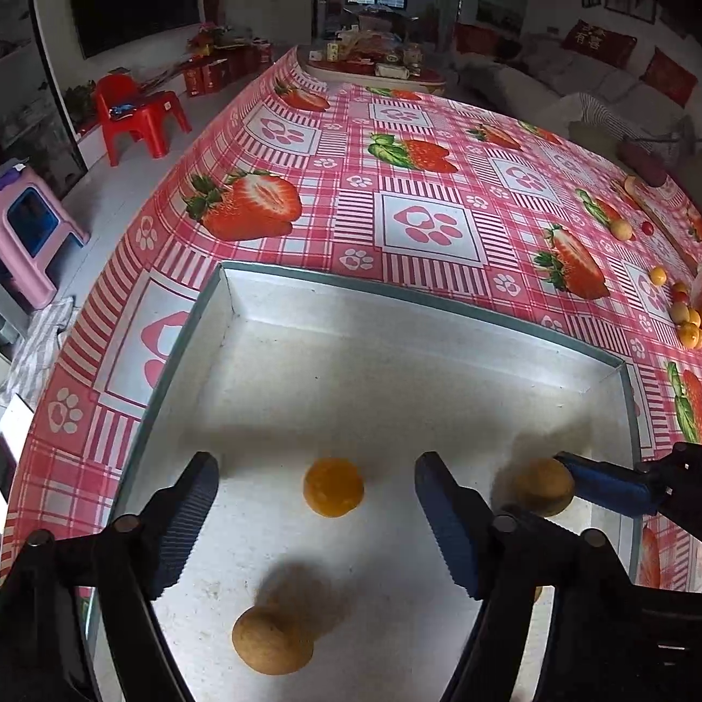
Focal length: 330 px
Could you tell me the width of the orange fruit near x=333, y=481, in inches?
0.9 inches
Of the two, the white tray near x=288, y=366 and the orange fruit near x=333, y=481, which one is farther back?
the white tray
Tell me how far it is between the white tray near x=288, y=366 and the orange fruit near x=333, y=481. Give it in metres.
0.058 metres
